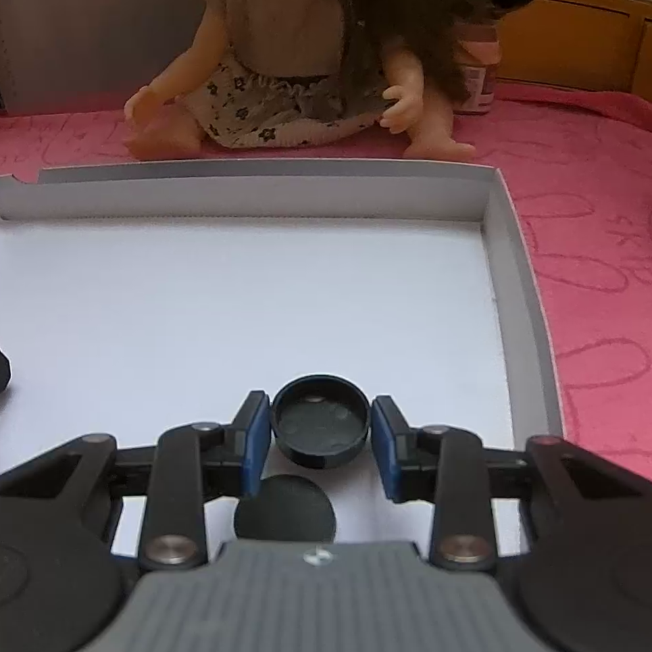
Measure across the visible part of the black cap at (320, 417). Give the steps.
Actual size ≈ 3.1 cm
Edge pixels: (320, 375), (320, 469)
Apparent size = 469 - 375 = 94 px
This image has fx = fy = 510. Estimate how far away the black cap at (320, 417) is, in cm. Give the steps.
Depth = focal length * actual size / apparent size = 510 * 3.1 / 94 = 16.8 cm
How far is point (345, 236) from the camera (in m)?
0.242
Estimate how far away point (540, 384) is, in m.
0.154
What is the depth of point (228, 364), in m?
0.199
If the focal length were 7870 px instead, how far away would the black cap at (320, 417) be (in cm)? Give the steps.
Depth = focal length * actual size / apparent size = 7870 * 3.1 / 94 = 259.5 cm
